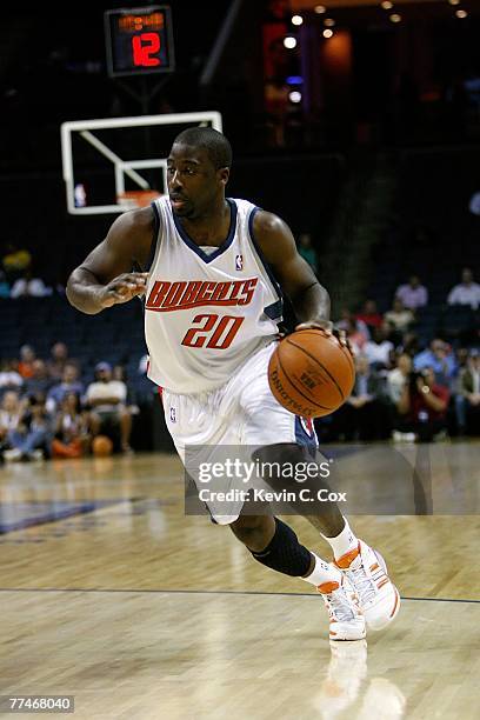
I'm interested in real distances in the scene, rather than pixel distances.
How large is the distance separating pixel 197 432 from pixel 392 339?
1131 cm

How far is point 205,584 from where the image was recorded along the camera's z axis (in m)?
5.94

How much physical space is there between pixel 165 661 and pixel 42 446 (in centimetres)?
1179

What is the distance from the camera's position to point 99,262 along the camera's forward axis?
443 centimetres

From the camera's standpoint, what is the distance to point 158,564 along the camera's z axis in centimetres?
668

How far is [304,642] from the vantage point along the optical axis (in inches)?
180

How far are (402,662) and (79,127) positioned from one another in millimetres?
10167

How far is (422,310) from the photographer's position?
16.8m

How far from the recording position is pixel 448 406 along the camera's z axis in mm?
15000

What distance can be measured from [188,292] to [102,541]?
355cm

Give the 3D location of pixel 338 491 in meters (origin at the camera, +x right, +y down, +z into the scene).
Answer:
(0.81, 1.08, 10.09)

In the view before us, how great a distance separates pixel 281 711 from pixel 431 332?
13.2 metres

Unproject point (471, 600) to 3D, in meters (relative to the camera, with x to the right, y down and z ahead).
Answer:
(0.99, 1.03, 5.26)

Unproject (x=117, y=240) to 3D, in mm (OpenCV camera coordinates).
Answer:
(-449, -436, 4465)

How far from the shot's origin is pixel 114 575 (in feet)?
20.7

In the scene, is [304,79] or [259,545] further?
[304,79]

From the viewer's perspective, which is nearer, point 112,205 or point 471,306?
point 112,205

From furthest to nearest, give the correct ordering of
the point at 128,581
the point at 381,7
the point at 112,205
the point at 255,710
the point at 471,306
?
1. the point at 381,7
2. the point at 471,306
3. the point at 112,205
4. the point at 128,581
5. the point at 255,710

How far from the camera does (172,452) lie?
15.5 m

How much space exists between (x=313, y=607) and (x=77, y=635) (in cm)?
106

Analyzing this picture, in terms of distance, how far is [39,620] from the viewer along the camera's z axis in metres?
5.20

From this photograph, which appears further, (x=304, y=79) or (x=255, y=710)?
(x=304, y=79)

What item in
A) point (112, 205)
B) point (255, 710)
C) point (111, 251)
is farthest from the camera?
point (112, 205)
